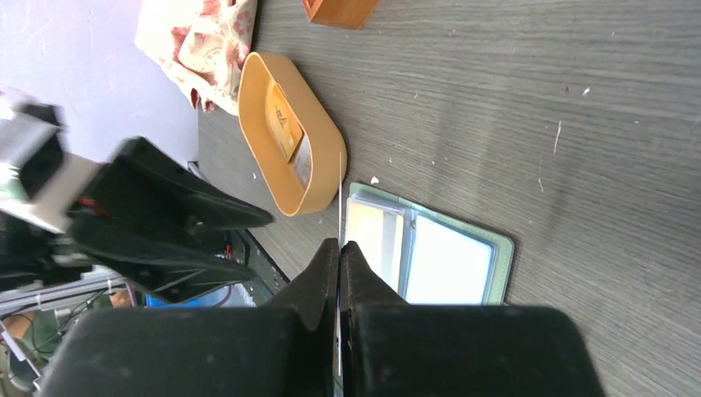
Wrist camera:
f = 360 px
### pixel 497,247 vs pixel 650,345, which is further away
A: pixel 650,345
B: pixel 497,247
B

### Looking at this photo, what's the depth of pixel 77,63?
A: 682 millimeters
B: 998 millimeters
A

### How far away from the viewer does pixel 70,361 sit?
A: 16 millimeters
B: 31 millimeters
B

### How far is pixel 477,259 from where the picture was taken?
A: 93 millimeters
B: 229 millimeters
C: 358 millimeters
D: 146 millimeters
B

### Taking 130 millimeters as the threshold, is pixel 424,25 beyond it from the camera?
A: Yes
B: No
A

### Is pixel 650,75 less than 300 millimeters from the camera?
A: Yes
B: No
A

### What's the straight distance from pixel 70,361 over to pixel 497,247?
A: 59 millimeters
B: 222 millimeters
C: 30 millimeters
D: 114 millimeters
B

